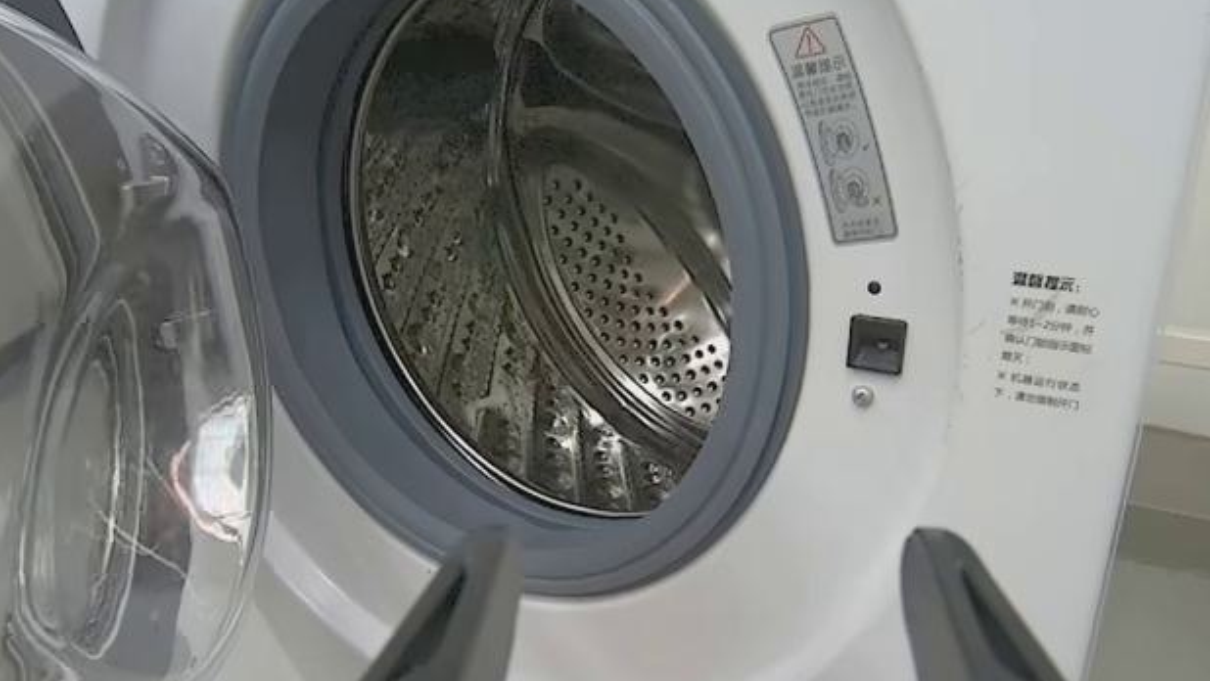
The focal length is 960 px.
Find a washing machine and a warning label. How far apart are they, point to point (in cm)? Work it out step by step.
Washing machine: at (658, 16), depth: about 36.4 cm
Warning label: at (807, 42), depth: about 34.2 cm
Gap across the image: about 5.7 cm
Depth gap = 36.4 - 34.2 = 2.2 cm
Straight-line distance = sqrt(gap across the image^2 + depth gap^2) = sqrt(5.7^2 + 2.2^2) = 6.1 cm
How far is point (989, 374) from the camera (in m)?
0.335
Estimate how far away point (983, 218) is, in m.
0.318
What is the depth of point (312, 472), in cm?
56.0
